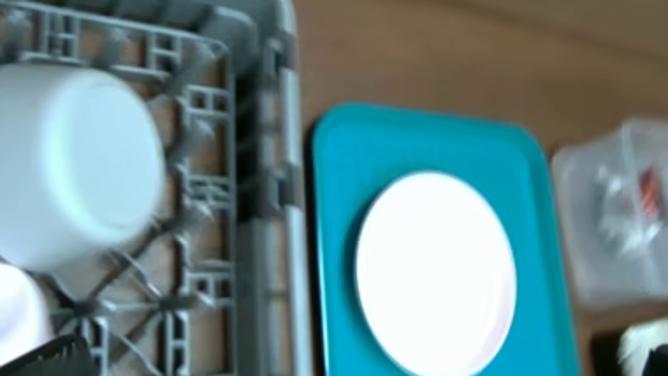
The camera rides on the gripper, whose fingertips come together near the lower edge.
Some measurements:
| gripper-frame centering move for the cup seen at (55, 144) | Left 15.4 cm and down 4.1 cm. |
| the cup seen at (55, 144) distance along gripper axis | 18.2 cm. |
